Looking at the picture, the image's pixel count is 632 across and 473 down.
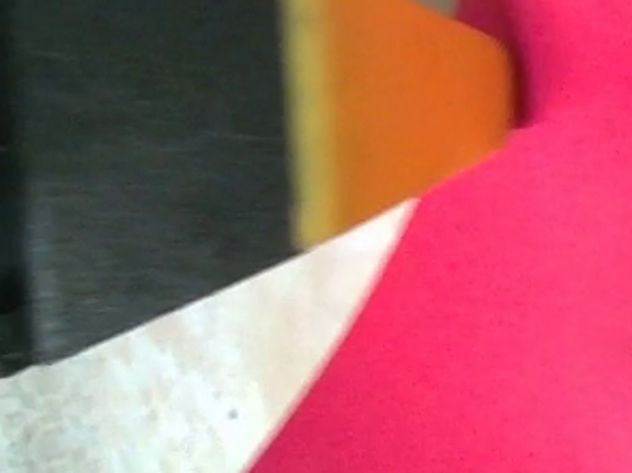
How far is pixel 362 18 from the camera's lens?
0.329 feet

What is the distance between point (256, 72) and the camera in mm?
98

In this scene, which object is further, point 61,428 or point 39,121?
point 61,428

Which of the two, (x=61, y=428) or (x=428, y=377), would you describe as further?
(x=61, y=428)

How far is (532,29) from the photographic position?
4.66 inches

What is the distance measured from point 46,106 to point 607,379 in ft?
0.26

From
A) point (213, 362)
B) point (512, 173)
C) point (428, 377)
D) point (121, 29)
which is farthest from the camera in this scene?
point (213, 362)

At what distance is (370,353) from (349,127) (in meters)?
0.07

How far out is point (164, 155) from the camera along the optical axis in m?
0.10

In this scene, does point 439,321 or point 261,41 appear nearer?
point 261,41

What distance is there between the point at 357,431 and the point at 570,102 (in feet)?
0.28

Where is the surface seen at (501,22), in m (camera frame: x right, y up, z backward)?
(0.028, 0.032, -0.123)

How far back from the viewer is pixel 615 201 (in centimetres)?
10.8

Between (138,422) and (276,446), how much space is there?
0.11m

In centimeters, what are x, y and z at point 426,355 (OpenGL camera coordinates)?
(2.0, -2.1, -14.9)

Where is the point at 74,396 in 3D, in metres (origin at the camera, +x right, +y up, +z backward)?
(-0.101, -0.068, -0.372)

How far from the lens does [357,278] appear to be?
6.56 inches

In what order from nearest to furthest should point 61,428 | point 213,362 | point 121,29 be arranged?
point 121,29 → point 213,362 → point 61,428

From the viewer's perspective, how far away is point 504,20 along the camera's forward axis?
0.404 ft

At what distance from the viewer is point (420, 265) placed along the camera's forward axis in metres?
0.15

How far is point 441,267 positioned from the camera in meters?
0.14
